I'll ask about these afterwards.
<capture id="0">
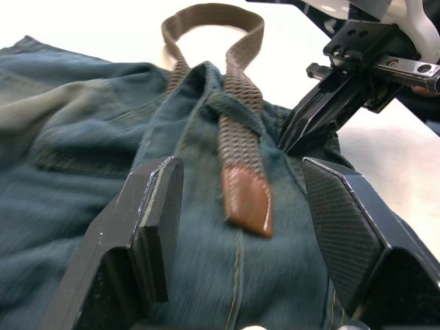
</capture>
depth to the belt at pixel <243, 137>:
16.2 cm.
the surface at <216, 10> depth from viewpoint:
34.1 cm.
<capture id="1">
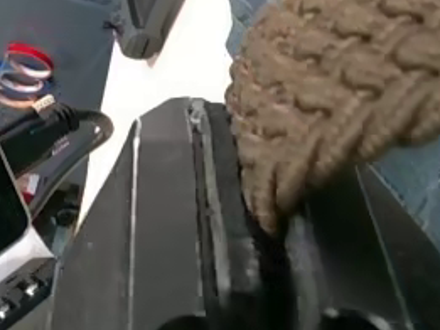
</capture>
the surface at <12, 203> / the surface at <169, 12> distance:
38.6 cm.
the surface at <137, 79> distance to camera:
64.5 cm.
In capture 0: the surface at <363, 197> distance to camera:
6.7 cm.
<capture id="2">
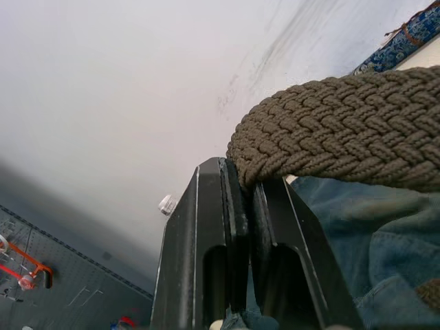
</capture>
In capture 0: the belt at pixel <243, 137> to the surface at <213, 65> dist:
6.0 cm.
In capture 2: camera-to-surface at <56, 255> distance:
94.3 cm.
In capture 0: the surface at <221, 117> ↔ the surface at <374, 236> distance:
12.7 cm.
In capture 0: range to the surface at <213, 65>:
18.7 cm.
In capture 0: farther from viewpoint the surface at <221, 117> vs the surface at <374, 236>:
The surface at <221, 117>.
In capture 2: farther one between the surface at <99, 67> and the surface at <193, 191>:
The surface at <99, 67>.
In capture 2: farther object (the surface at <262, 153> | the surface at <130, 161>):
The surface at <130, 161>.
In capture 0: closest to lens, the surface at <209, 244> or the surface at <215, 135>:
The surface at <209, 244>.
